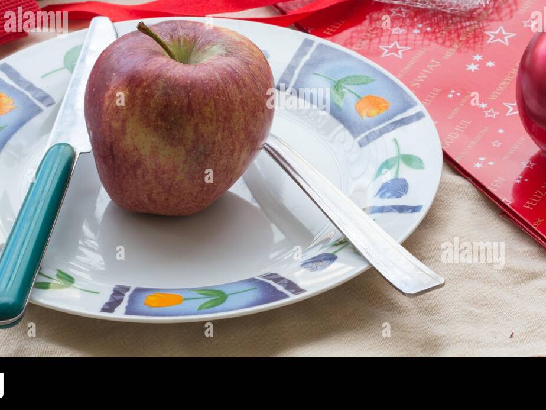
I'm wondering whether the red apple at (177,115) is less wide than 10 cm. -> Yes.
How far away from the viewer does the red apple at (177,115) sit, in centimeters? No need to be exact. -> 47 cm.
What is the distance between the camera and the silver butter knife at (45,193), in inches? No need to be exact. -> 18 in.
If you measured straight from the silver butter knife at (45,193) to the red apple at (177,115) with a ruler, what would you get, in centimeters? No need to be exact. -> 6 cm.
